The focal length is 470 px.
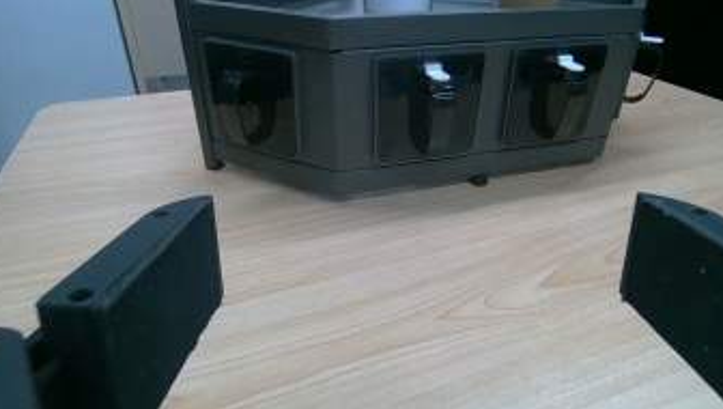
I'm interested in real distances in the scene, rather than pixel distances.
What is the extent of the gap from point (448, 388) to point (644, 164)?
0.36 m

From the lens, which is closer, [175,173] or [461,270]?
[461,270]

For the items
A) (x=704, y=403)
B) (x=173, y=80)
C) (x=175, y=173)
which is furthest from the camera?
(x=173, y=80)

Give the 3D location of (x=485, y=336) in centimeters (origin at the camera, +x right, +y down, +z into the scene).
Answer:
(6.8, 7.2, 25.7)

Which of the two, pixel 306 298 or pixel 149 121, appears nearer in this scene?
pixel 306 298

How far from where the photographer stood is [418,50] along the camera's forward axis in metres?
0.32

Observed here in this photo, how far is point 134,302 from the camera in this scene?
0.222ft

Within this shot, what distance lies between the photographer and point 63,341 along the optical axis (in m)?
0.06

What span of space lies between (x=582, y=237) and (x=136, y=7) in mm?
1507

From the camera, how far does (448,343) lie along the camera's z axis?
0.25 m

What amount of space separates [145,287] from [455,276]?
0.25 meters

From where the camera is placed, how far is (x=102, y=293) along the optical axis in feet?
0.21

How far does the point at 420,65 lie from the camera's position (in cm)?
32.6

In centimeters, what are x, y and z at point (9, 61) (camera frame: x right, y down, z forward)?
(-102.2, -41.7, 135.9)

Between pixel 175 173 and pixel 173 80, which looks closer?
pixel 175 173

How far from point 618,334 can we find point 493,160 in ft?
0.61

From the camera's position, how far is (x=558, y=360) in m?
0.24

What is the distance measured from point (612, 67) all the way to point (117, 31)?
1.44 metres

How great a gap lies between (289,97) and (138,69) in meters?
1.39

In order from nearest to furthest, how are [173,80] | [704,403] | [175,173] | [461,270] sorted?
[704,403]
[461,270]
[175,173]
[173,80]

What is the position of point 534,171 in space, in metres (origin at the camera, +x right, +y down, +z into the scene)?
(0.163, -0.032, 0.435)

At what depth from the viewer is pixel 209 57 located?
35.1 centimetres

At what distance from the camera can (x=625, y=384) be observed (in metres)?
0.23
